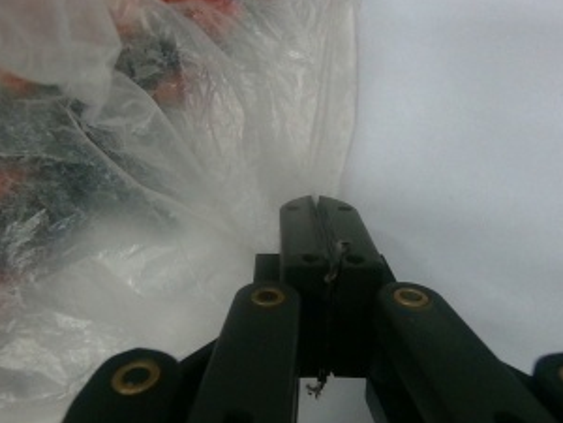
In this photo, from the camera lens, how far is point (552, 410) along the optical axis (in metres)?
0.055

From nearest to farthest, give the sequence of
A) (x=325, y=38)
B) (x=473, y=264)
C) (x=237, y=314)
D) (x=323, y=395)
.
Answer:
(x=237, y=314), (x=323, y=395), (x=473, y=264), (x=325, y=38)

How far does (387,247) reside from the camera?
0.132 meters

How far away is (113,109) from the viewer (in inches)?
6.35

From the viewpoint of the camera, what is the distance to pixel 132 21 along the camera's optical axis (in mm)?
178

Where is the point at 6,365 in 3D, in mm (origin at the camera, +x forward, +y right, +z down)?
(105, -73, 41)

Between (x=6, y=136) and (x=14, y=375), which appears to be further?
(x=6, y=136)

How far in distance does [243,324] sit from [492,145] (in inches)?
4.88

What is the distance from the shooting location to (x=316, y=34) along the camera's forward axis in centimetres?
17.2

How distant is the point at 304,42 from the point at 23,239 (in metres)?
0.130

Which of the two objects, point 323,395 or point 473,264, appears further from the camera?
point 473,264

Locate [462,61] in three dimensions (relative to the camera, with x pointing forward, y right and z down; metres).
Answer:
(0.167, 0.074, -0.061)

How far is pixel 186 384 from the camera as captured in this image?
0.061 m

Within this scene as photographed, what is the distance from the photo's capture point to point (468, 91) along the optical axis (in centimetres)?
16.0

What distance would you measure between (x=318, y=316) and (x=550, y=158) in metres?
0.115

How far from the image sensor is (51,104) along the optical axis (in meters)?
0.165

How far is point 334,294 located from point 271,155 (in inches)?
2.99
